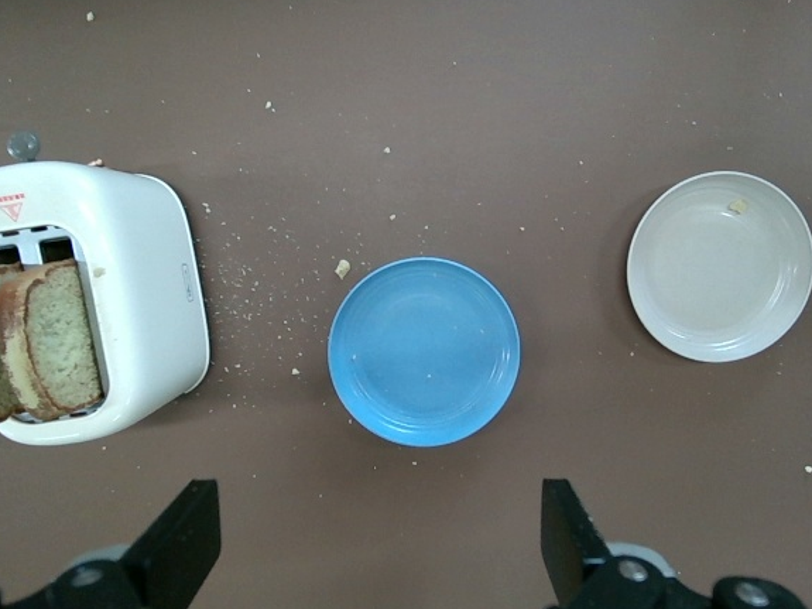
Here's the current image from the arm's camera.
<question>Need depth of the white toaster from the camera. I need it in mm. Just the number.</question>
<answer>434</answer>
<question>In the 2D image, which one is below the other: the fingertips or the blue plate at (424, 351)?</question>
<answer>the fingertips</answer>
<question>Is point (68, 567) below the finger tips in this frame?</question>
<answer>yes</answer>
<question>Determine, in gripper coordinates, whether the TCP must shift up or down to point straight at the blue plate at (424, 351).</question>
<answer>down</answer>
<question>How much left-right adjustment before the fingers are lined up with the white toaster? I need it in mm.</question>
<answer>left 219</answer>
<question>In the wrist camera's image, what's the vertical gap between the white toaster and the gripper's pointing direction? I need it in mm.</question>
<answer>up 43</answer>
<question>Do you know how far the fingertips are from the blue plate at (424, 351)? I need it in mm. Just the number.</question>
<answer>418</answer>
